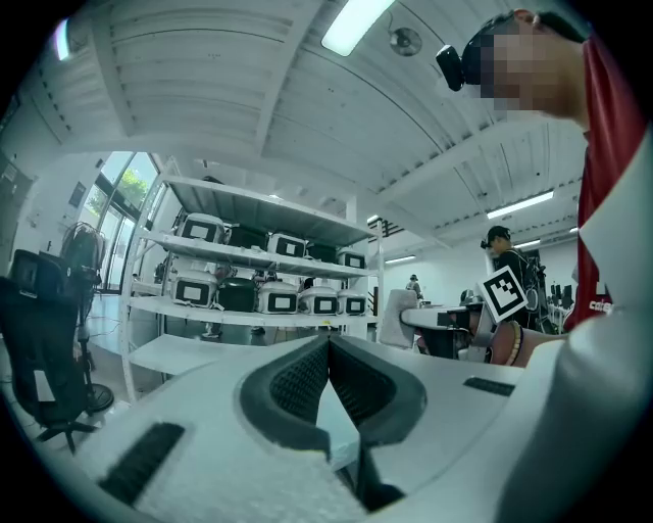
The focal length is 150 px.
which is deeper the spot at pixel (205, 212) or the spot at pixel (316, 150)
The spot at pixel (316, 150) sits farther back.

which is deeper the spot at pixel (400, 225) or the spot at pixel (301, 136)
The spot at pixel (400, 225) sits farther back.

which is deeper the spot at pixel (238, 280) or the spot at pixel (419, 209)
The spot at pixel (419, 209) sits farther back.

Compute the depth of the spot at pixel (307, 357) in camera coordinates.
It's roughly 0.08 m from the lens.

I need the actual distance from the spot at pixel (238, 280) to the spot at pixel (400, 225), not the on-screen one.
2.95 m

